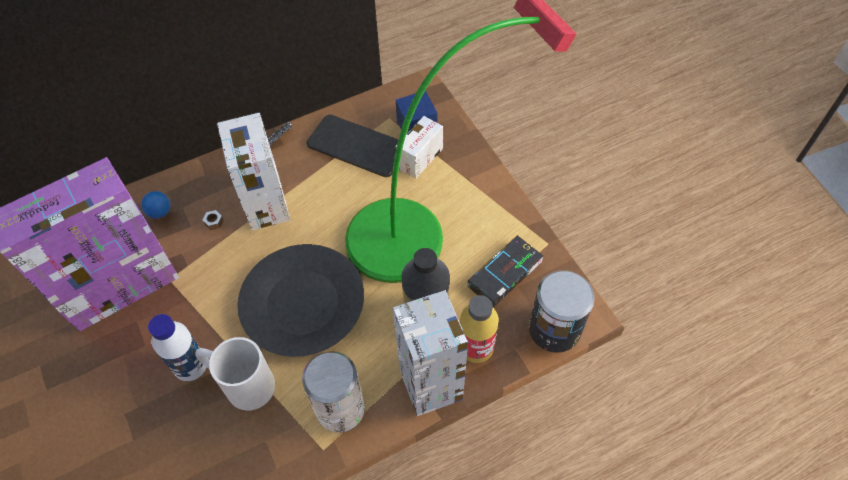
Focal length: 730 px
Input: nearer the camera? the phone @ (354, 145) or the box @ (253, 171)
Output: The box is closer.
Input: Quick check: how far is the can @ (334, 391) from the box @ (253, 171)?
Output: Estimated: 0.34m.
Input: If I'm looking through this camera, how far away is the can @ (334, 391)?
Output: The camera is 0.86m from the can @ (334, 391).
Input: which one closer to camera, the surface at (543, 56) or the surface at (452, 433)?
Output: the surface at (452, 433)
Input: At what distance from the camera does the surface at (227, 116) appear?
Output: Roughly 1.54m.
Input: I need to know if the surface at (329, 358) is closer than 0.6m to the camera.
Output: no
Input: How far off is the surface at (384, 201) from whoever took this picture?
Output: I'd estimate 1.14m.
